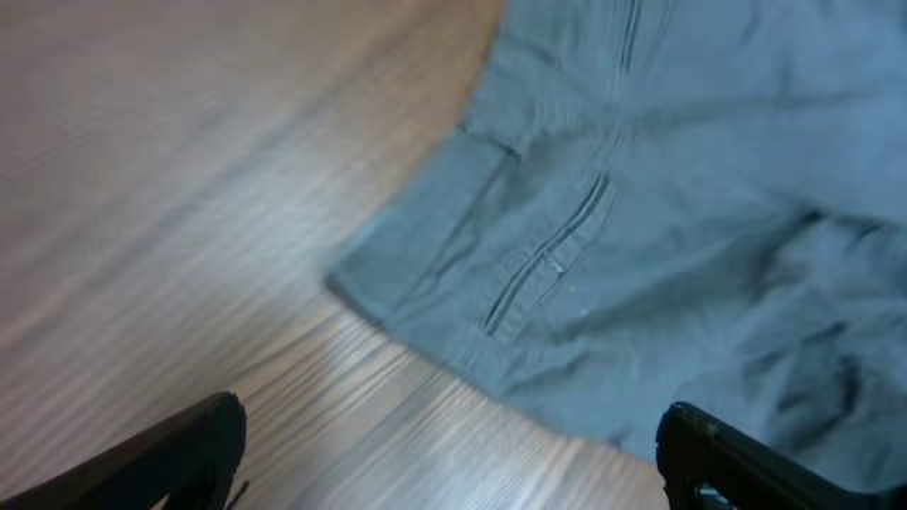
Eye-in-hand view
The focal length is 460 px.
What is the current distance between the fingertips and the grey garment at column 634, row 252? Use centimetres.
27.7
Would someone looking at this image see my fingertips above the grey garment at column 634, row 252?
no
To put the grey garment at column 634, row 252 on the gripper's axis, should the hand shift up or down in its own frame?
down
